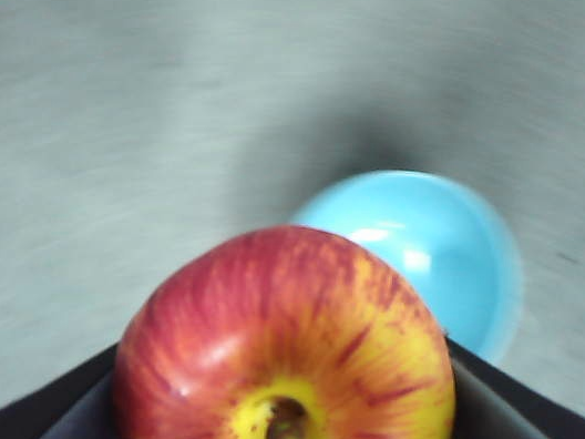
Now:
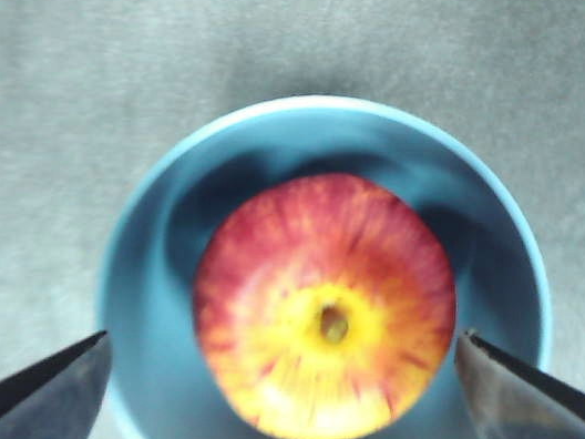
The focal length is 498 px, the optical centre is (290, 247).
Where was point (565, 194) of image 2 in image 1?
[513, 265]
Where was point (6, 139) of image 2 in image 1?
[199, 123]
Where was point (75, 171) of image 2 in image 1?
[238, 159]
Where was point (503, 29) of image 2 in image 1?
[508, 164]
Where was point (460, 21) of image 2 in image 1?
[488, 151]
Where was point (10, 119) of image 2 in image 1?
[206, 111]
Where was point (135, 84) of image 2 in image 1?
[295, 119]
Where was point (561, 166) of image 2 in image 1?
[515, 249]
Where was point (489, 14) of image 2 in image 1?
[504, 153]
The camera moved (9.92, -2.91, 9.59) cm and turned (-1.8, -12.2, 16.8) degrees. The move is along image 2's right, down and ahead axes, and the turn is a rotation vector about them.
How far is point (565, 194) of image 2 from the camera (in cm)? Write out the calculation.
Match in image 1: (513, 265)
Lens distortion: small
With the camera's turn undone = (513, 265) rotated by (1.8, 12.2, -16.8) degrees = (647, 160)
Shift in x = 647 - 565 = 82 px
Pixels from centre = 647 - 290 = 357 px
Depth = (focal length * move right - pixels from centre * move ahead) / shift = (498 * 9.92 - 357 * 9.59) / 82 = (4940.16 - 3423.63) / 82 = 1516.53 / 82 = 18.5 cm
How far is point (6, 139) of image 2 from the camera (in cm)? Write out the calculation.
Match in image 1: (199, 123)
Lens distortion: small
With the camera's turn undone = (199, 123) rotated by (1.8, 12.2, -16.8) degrees = (271, 125)
Shift in x = 271 - 6 = 265 px
Pixels from centre = 271 - 290 = -19 px
Depth = (focal length * move right - pixels from centre * move ahead) / shift = (498 * 9.92 - (-19) * 9.59) / 265 = (4940.16 - (-182.21)) / 265 = 5122.37 / 265 = 19.3 cm
